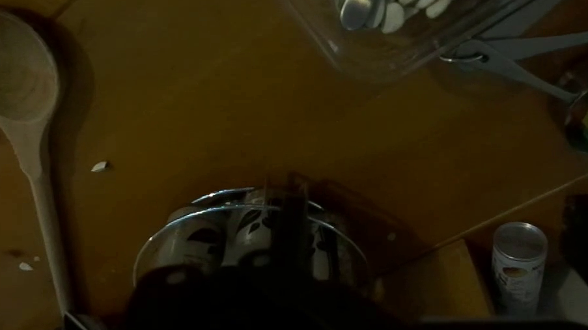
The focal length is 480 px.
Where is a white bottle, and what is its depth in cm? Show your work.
Location: (518, 268)
Opposite edges: (491, 266), (544, 271)
Size in the image = √((544 - 491)² + (271 - 266)²) = 53 px
Actual size ≈ 3.9 cm
Distance from the camera = focal length · actual size / size in the image = 480 · 3.9 / 53 = 35.3 cm
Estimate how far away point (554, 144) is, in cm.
34.5
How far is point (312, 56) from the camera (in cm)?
29.5
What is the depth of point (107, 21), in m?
0.275
